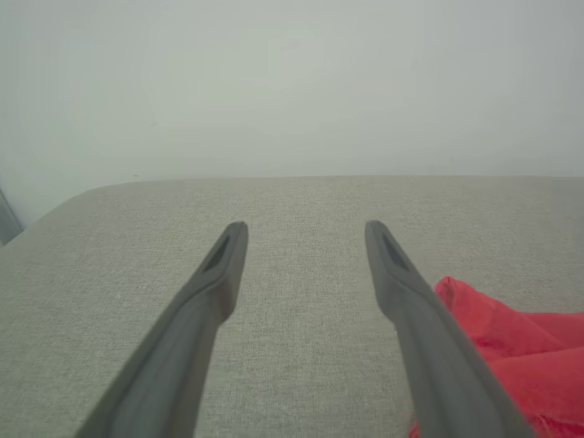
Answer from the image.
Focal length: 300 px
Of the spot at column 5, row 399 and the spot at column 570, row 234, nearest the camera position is the spot at column 5, row 399.
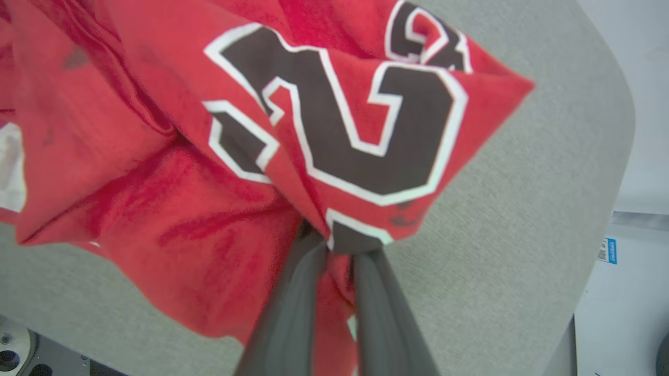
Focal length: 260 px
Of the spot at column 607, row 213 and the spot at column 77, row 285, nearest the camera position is the spot at column 77, row 285.
